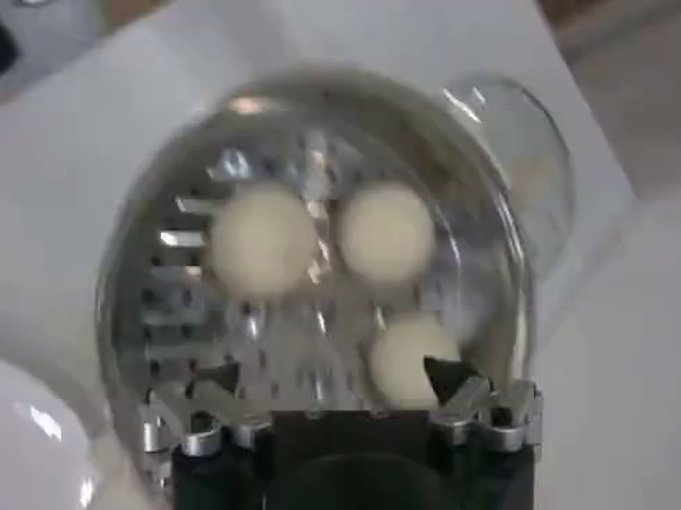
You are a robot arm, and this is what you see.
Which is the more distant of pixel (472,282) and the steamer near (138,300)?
Pixel (472,282).
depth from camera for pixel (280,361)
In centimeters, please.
32.3 centimeters.
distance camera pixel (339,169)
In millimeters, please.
356 millimeters.
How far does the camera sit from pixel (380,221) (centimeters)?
31.5 centimeters.
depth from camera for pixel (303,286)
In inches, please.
13.0 inches.
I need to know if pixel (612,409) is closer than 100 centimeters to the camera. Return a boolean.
True
